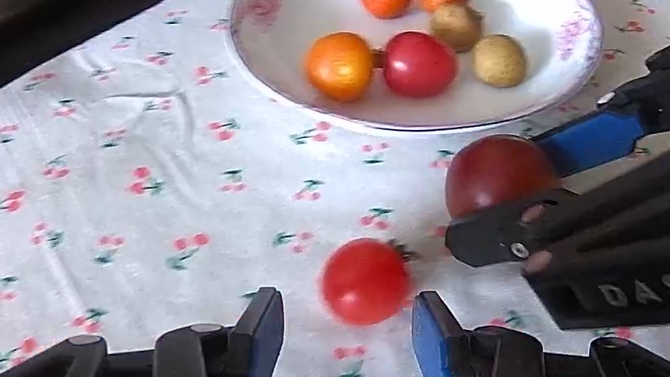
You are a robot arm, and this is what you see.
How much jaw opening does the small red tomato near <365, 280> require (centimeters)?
Something like 2.9 cm.

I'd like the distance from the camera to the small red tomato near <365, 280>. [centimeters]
Roughly 17.0 cm from the viewpoint.

